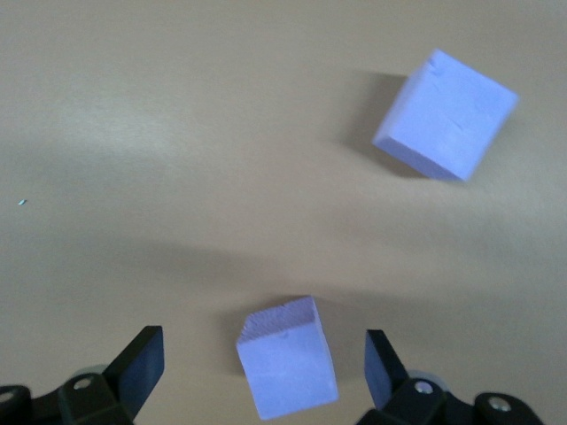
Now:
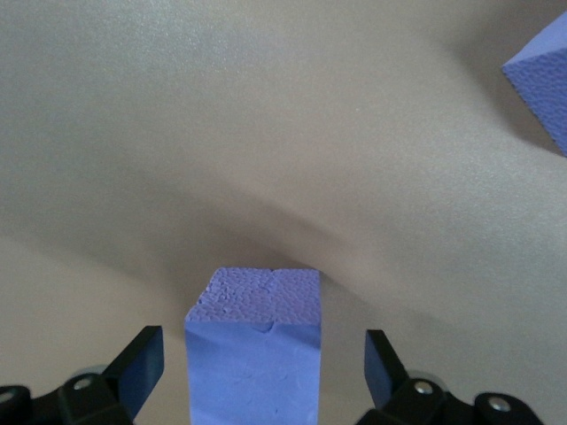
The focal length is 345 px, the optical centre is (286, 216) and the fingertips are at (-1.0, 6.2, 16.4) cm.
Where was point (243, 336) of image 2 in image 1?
[273, 344]
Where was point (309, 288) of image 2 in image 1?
[307, 306]
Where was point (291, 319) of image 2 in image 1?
[299, 325]
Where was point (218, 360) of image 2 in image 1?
[262, 365]
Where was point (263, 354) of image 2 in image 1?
[288, 353]
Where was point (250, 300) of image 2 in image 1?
[272, 324]
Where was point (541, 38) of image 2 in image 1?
[388, 123]
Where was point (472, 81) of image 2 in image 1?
[359, 155]
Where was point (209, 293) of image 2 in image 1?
[246, 328]
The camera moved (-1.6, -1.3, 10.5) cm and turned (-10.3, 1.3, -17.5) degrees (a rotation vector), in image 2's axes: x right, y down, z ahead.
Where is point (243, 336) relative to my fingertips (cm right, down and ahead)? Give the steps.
Match in image 1: (273, 344)
Lens distortion: small
With the camera's turn undone = (273, 344) rotated by (10.3, -1.3, 17.5) degrees = (239, 268)
Parallax in y = 268 - 336 = -68 px
Pixels from centre = 268 - 216 = 52 px
Depth = (focal length * move down - pixels from centre * move ahead) / parallax = (345 * (-1.3) - 52 * 10.5) / (-68) = (-448.5 - 546) / (-68) = -994.5 / (-68) = 14.6 cm
Right of the camera = (x - centre x) * depth / focal length = (243 - 286) * 14.6 / 345 = -1.8 cm
Down from the camera = (y - centre y) * depth / focal length = (336 - 216) * 14.6 / 345 = 5.1 cm
Offset = (right, down, depth) - fingertips = (-1.8, 5.1, 14.6) - (-1.0, 6.2, 16.4) = (-0.8, -1.1, -1.8) cm
Would the fingertips close on that exact spot? maybe
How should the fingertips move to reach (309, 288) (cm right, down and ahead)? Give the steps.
Match in image 1: (307, 306)
Lens distortion: small
With the camera's turn undone = (307, 306) rotated by (10.3, -1.3, 17.5) degrees = (281, 244)
Parallax in y = 244 - 288 = -44 px
Pixels from centre = 244 - 216 = 28 px
Depth = (focal length * move down - pixels from centre * move ahead) / parallax = (345 * (-1.3) - 28 * 10.5) / (-44) = (-448.5 - 294) / (-44) = -742.5 / (-44) = 16.9 cm
Right of the camera = (x - centre x) * depth / focal length = (309 - 286) * 16.9 / 345 = 1.1 cm
Down from the camera = (y - centre y) * depth / focal length = (288 - 216) * 16.9 / 345 = 3.5 cm
Offset = (right, down, depth) - fingertips = (1.1, 3.5, 16.9) - (-1.0, 6.2, 16.4) = (2.1, -2.7, 0.5) cm
Would the fingertips close on that exact spot? no
